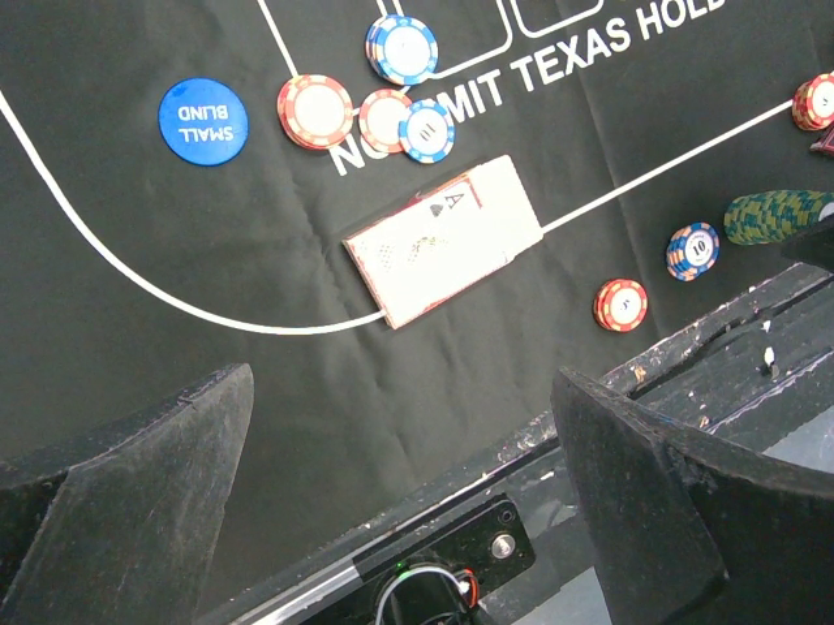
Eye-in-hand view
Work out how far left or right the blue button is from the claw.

11.8 centimeters left

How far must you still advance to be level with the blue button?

19.6 centimeters

